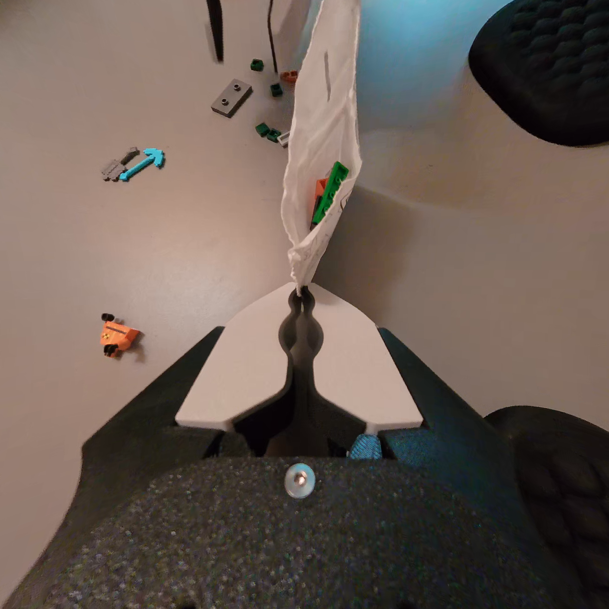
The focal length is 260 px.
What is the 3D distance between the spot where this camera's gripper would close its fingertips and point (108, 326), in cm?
11.5

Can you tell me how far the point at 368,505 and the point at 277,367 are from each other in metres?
0.04

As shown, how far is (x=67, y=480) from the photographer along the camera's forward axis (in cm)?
13.5

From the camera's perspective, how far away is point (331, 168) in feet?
0.37

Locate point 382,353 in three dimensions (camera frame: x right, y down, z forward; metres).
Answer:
(0.026, 0.016, 0.084)

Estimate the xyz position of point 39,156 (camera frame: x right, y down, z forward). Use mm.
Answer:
(-200, -112, 193)

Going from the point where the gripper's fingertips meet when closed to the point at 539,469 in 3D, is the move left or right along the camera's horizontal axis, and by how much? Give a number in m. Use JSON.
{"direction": "right", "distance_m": 0.102}

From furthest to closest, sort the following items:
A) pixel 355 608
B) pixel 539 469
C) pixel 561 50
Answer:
pixel 561 50
pixel 539 469
pixel 355 608

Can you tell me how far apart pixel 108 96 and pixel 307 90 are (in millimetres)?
214

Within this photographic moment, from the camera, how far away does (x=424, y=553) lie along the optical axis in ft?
0.13

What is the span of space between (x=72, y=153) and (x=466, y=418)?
0.947 feet

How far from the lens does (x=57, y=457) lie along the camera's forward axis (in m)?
0.14

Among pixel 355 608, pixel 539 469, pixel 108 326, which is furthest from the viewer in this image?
pixel 108 326

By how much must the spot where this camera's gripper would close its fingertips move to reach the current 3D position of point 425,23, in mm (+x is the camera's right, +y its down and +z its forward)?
(100, -220, 65)

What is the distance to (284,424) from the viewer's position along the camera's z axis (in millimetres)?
77

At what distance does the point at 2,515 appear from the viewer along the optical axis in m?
0.13

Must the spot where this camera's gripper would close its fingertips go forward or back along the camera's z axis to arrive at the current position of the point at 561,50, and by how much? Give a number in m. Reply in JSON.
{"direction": "forward", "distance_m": 0.025}

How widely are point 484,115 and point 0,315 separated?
0.35m

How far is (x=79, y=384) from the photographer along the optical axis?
14.8 centimetres

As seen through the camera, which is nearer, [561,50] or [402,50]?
[561,50]

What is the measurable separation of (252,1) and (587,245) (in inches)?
12.86

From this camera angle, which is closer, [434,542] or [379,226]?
[434,542]

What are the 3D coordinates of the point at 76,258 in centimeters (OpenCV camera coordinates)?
(-15.1, -3.1, 16.9)

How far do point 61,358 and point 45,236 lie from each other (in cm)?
8.8

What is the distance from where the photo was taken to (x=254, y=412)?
0.07 metres

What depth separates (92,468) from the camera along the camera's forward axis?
5.4 centimetres
